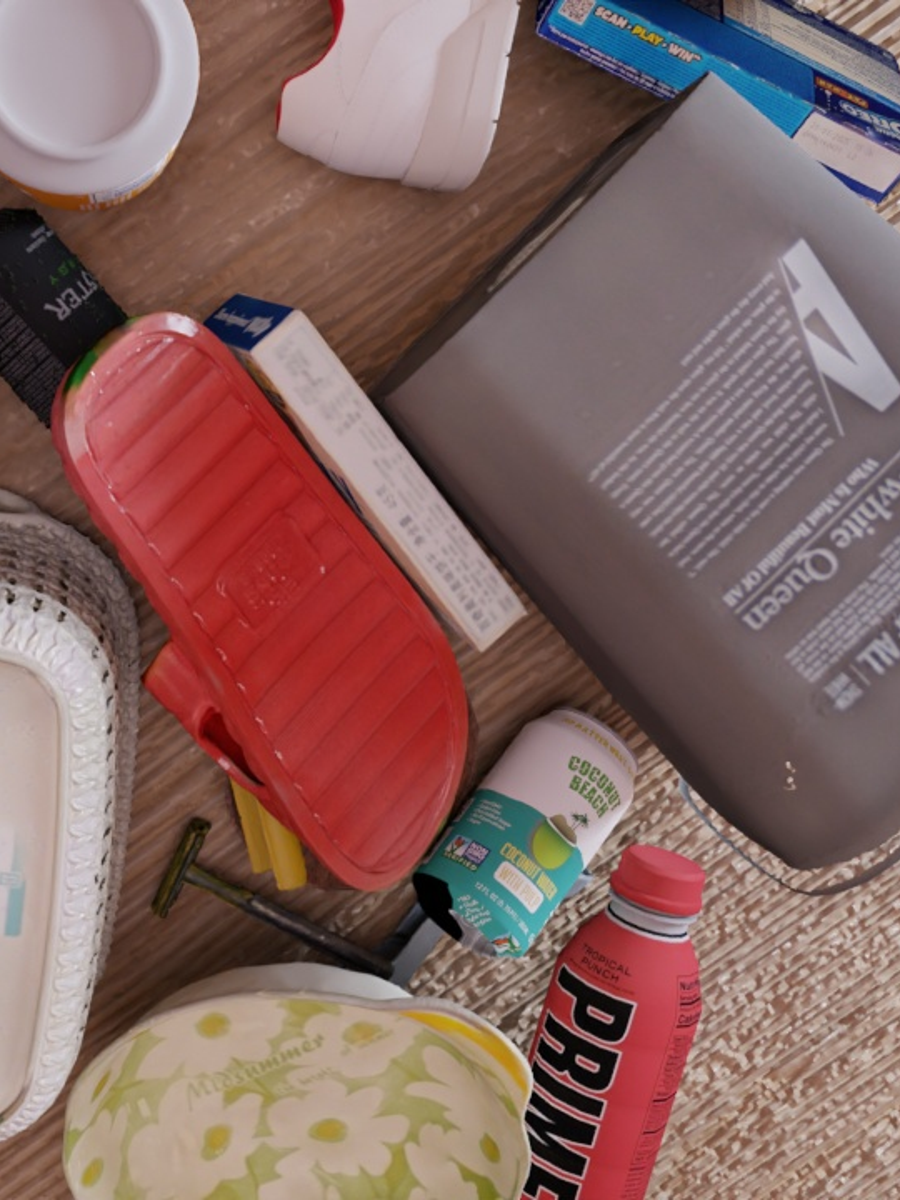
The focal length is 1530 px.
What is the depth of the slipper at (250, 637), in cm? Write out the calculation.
Edges: (75, 371), (436, 838)
Physical size across the view ≈ 22.4 cm
Apparent size = √((436 − 75)² + (838 − 371)²) = 590 px
Distance = focal length × physical size ÷ apparent size = 1530 × 22.4 ÷ 590 = 58.1 cm
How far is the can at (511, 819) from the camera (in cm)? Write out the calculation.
Edges: (610, 728), (452, 938)
Physical size across the view ≈ 10.9 cm
Apparent size = √((610 − 452)² + (938 − 728)²) = 263 px
Distance = focal length × physical size ÷ apparent size = 1530 × 10.9 ÷ 263 = 63.4 cm
